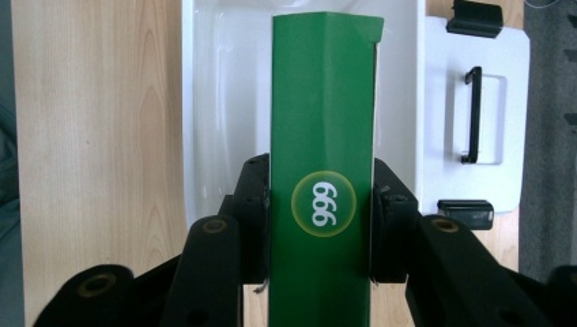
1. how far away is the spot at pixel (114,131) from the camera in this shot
Approximately 12.1 in.
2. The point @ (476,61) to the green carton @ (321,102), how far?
14.2 in
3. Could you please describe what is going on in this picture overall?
A black gripper is holding a green box with a round, number-like logo on it. Beneath it is a white bin on a light wooden surface, with a white lid-like panel with a black handle to the right. A dark grey area is visible along the right edge.
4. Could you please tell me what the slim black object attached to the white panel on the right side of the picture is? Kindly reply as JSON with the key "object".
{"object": "handle"}
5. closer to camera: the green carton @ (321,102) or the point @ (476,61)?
The green carton is nearer.
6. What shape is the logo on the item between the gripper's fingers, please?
Round, like a circle
